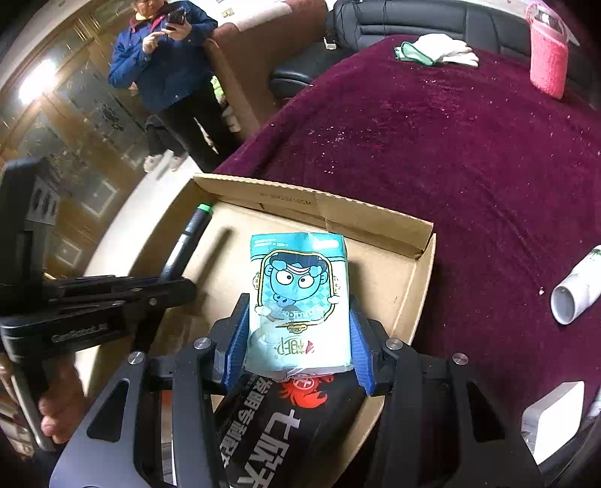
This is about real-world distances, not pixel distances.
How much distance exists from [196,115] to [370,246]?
1388mm

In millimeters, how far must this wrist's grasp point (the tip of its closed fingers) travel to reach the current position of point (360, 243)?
59

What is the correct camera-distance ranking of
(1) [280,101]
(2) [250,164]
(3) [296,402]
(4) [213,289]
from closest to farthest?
(3) [296,402]
(4) [213,289]
(2) [250,164]
(1) [280,101]

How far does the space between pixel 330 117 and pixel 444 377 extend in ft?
0.878

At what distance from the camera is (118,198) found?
7.091ft

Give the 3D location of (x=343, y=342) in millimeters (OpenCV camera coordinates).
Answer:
(19, 43, 96)

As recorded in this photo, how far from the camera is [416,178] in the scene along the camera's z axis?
0.169 metres

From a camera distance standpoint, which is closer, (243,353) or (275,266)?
(243,353)

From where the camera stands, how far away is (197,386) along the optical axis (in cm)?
5.6

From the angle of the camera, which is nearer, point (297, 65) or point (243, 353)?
point (243, 353)

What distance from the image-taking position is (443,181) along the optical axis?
0.522ft

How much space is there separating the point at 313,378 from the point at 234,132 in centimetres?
161.7

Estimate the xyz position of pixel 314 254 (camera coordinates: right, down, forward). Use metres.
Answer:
(0.007, 0.004, 0.120)

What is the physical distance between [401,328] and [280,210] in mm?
119

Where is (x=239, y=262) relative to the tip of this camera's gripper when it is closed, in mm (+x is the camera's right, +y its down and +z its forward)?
(-48, -25, 47)

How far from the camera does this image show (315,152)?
0.724 ft

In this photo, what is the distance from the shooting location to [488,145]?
0.512ft

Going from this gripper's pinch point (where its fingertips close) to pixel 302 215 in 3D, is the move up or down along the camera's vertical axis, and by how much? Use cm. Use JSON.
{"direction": "up", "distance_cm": 5.9}

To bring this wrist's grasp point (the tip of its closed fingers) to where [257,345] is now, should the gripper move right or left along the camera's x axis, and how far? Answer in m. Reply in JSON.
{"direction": "left", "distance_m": 0.021}

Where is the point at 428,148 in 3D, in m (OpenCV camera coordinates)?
(0.118, -0.091, 0.178)

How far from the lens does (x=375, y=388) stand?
0.063m

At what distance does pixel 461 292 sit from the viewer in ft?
0.394

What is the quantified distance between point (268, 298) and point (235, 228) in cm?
10.3

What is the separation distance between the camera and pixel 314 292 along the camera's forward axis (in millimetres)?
110

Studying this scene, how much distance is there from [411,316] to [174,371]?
0.103 meters

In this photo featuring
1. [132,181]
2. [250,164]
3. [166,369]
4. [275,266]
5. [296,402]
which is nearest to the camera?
[166,369]

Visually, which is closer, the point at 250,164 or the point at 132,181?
the point at 250,164
